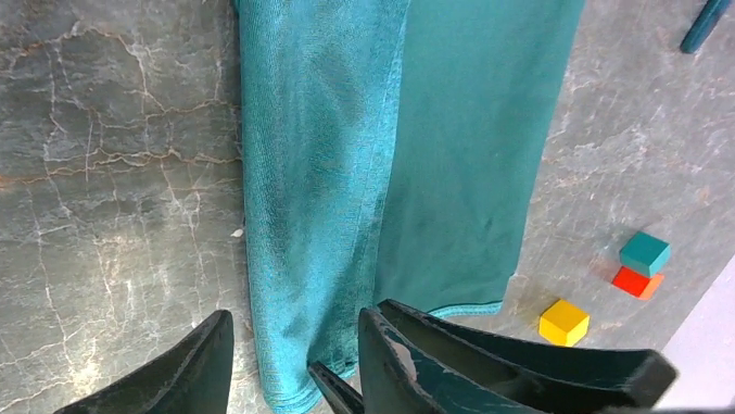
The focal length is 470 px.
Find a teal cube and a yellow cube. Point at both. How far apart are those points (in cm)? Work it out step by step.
Teal cube: pixel (645, 252), depth ≈ 38.9 cm
Yellow cube: pixel (565, 320), depth ≈ 36.9 cm
Offset in the image plane ≈ 9.6 cm
Depth offset = 38.9 - 36.9 = 2.0 cm
Straight-line distance = √(offset in the image plane² + depth offset²) = √(9.6² + 2.0²) = 9.8 cm
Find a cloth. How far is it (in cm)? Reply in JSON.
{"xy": [385, 192], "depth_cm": 20.8}
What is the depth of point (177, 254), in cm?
17.7
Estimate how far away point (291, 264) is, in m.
0.20
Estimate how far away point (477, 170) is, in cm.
23.4
